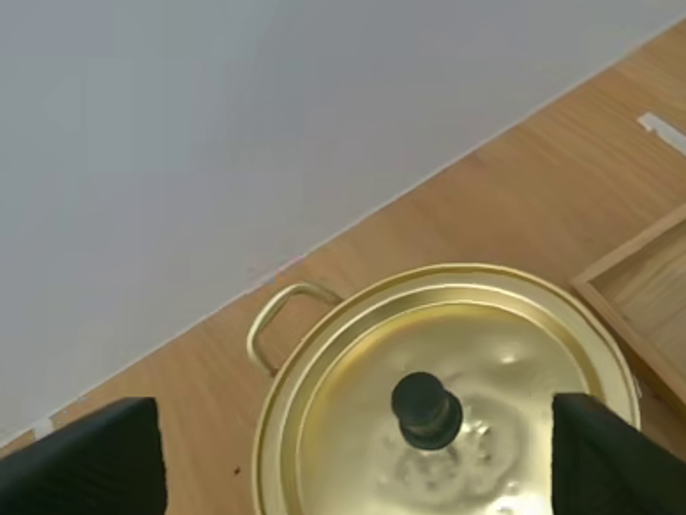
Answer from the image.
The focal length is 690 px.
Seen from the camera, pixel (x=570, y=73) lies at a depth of 47.6 cm.
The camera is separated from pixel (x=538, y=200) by 43.6 cm.
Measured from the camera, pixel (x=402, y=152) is 45.9 cm away.
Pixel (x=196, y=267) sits 44.8 cm from the camera.
